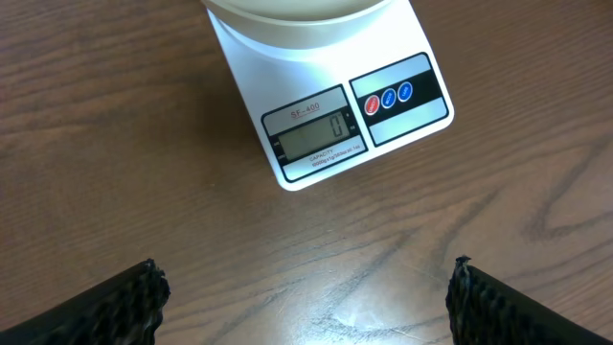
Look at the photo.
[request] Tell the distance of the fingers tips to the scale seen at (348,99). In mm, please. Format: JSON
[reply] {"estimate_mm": 171}
